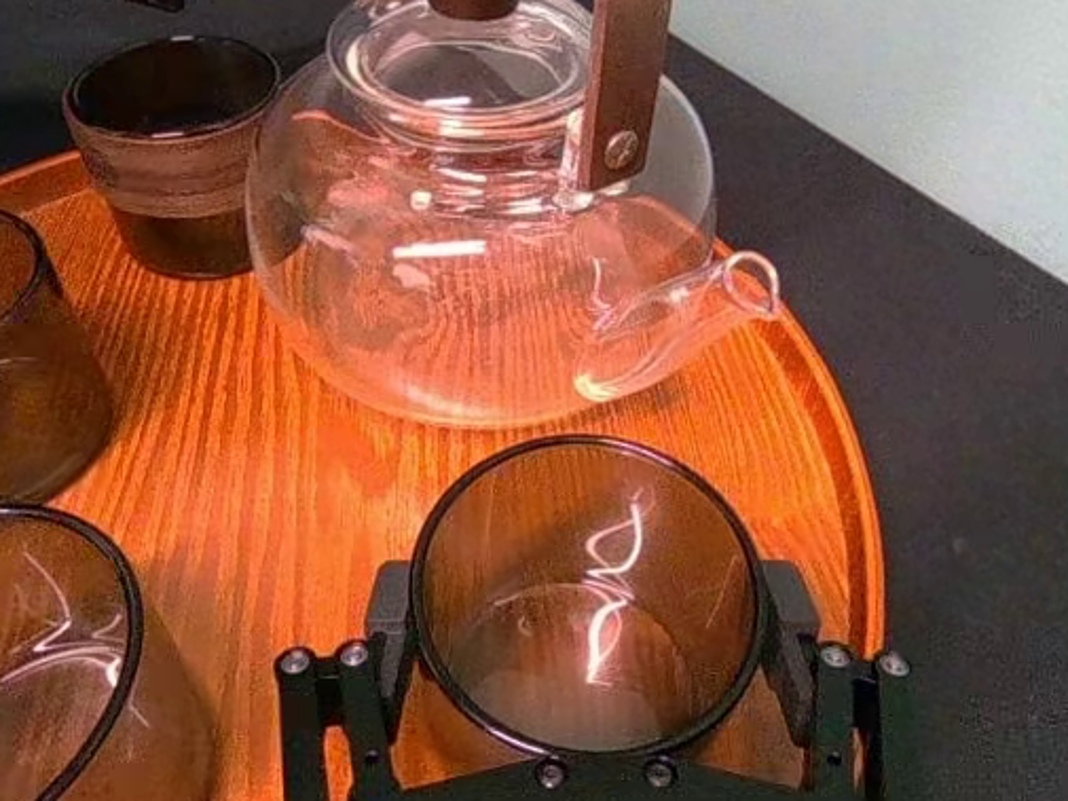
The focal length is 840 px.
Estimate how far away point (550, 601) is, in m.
0.202
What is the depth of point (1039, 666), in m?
0.208
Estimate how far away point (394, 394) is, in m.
0.231
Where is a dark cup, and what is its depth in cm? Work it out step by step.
Location: (161, 113)
Opposite edges: (144, 264), (178, 39)
Size in pixels = sqrt((178 - 144)^2 + (264 - 39)^2) = 228 px
Real size: about 8.1 cm
Distance = focal length * real size / size in pixels = 840 * 8.1 / 228 = 29.8 cm
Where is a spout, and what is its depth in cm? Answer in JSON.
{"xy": [654, 332], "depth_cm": 20.8}
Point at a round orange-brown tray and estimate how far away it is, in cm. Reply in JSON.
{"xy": [254, 493], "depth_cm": 23.0}
